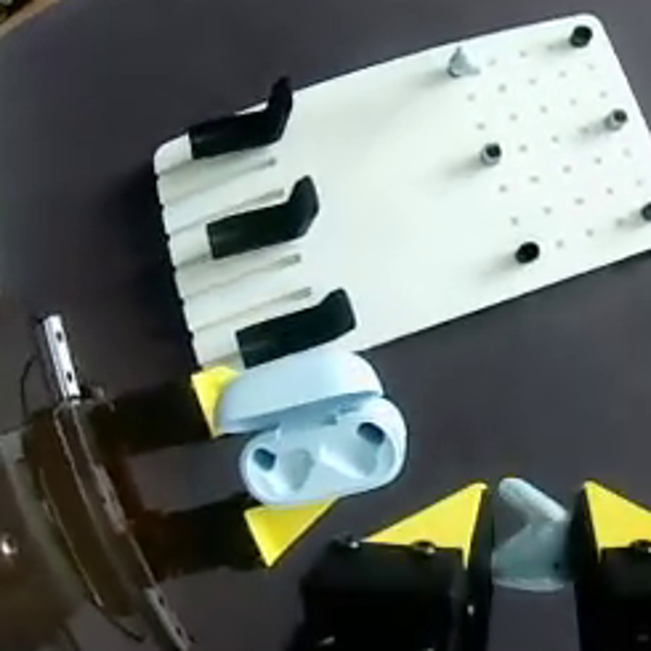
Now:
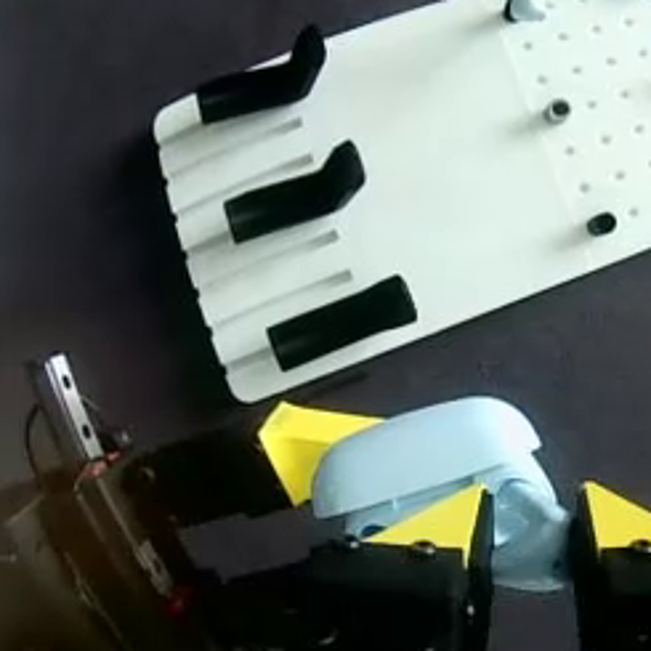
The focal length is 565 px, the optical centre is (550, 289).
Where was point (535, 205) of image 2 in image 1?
[469, 235]
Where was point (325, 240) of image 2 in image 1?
[290, 261]
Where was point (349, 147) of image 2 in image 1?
[307, 181]
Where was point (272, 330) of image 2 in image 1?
[239, 334]
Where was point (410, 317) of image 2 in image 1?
[350, 326]
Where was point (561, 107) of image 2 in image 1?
[494, 150]
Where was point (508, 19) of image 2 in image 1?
[451, 75]
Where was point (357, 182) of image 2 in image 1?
[313, 210]
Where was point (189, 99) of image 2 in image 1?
[184, 138]
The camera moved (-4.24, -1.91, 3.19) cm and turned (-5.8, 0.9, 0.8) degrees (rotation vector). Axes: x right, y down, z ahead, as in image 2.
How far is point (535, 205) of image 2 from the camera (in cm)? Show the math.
Match in image 1: (469, 235)
Lens distortion: small
Corrected for the turn = (469, 235) rotated by (5.8, -0.9, -0.8) degrees = (457, 178)
Disparity in x = 457 - 535 = -78 px
Pixels from centre = 457 - 550 = -93 px
Depth = (focal length × move right - pixels from centre × move ahead) / disparity = (565 × (-4.24) - (-93) × 3.19) / (-78) = (-2395.6 - (-296.67)) / (-78) = -2098.93 / (-78) = 26.9 cm
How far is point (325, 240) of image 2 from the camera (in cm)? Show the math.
Match in image 1: (290, 261)
Lens distortion: too large to triangulate
Estimated depth ≈ 24.9 cm
